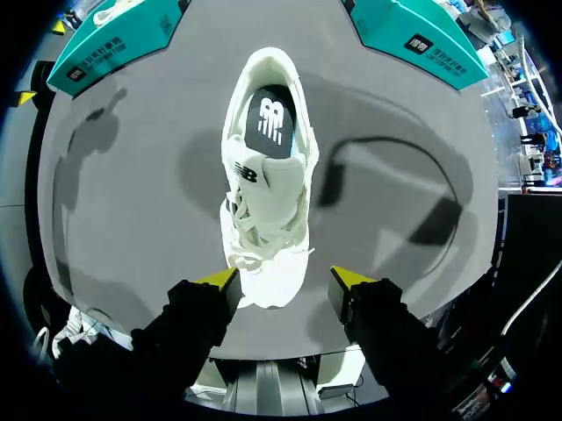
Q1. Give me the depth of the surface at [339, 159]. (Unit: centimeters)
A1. 25.8

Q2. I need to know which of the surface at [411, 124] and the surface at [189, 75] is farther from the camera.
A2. surface at [411, 124]

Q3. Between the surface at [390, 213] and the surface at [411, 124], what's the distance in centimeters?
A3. 17.7

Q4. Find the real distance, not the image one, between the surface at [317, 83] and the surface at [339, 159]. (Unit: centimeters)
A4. 12.9

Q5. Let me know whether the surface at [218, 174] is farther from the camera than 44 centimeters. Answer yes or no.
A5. no

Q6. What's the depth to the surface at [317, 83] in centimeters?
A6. 25.0

